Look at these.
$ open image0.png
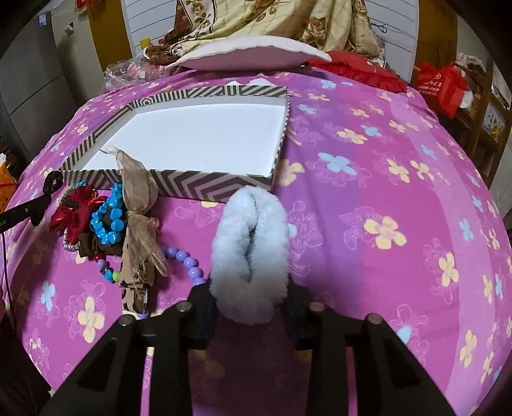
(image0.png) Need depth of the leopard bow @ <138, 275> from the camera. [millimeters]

I'd estimate 104 millimeters.

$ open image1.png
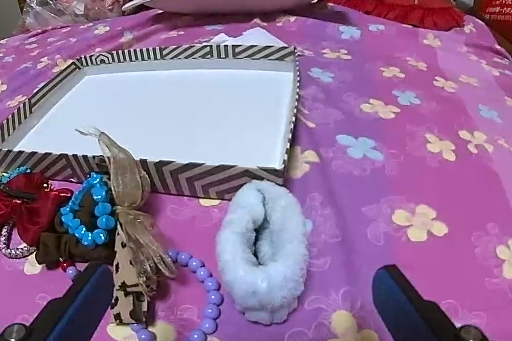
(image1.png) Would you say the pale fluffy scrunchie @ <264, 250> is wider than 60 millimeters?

nope

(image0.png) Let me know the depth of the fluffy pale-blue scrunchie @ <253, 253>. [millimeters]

Close to 94 millimeters.

